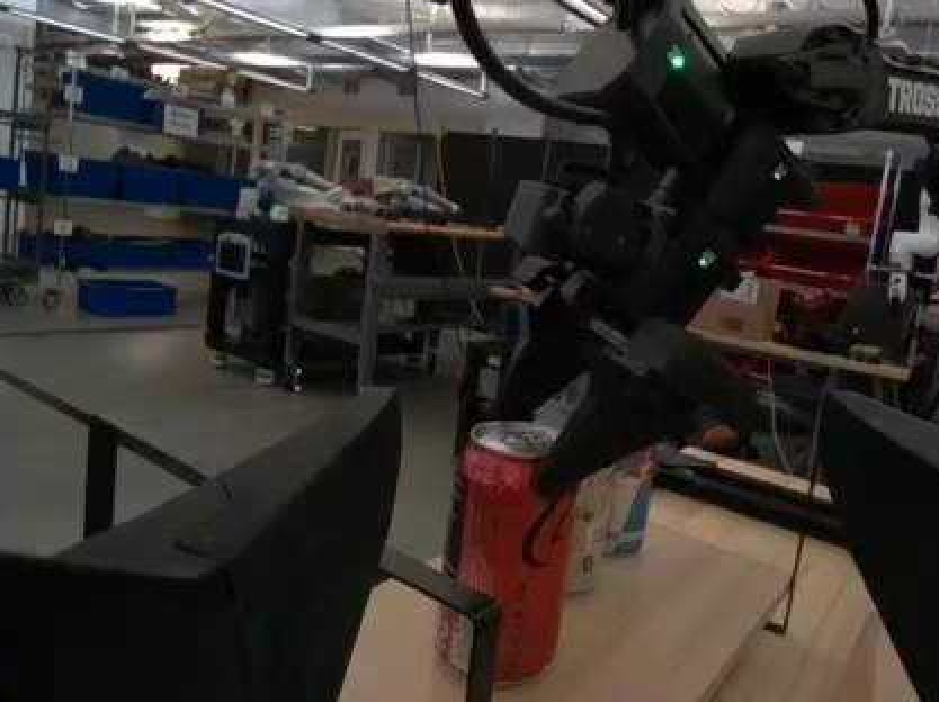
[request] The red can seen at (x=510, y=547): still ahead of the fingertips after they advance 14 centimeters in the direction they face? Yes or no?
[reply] yes
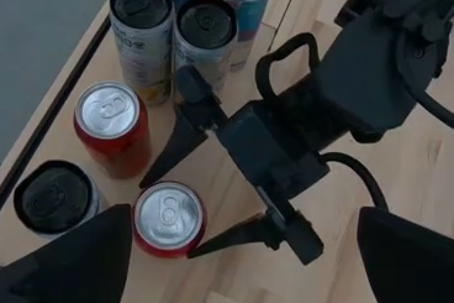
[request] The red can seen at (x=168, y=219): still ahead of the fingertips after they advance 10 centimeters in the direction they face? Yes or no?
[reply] yes
